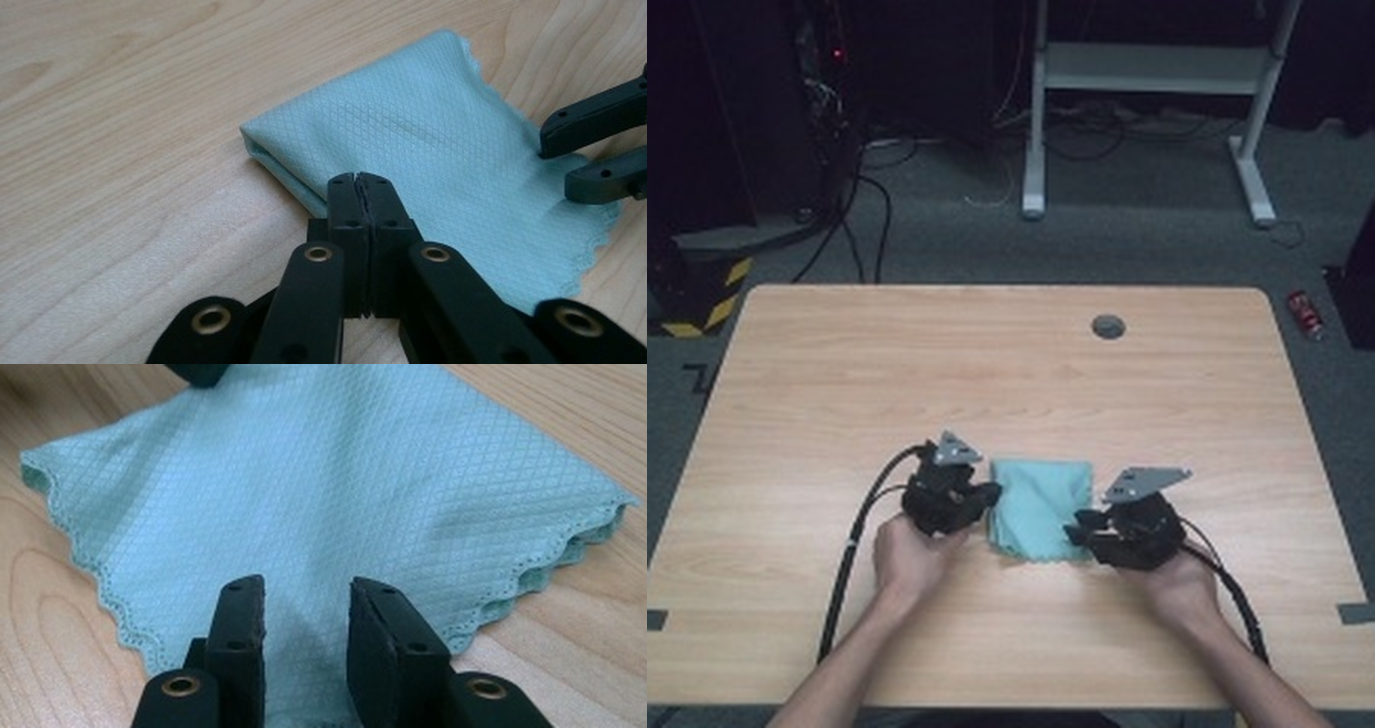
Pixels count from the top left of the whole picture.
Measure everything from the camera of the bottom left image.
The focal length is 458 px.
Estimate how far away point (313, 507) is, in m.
0.120
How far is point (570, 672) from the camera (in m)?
0.107
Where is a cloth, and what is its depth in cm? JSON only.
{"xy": [328, 476], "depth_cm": 12.3}
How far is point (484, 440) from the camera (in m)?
0.110
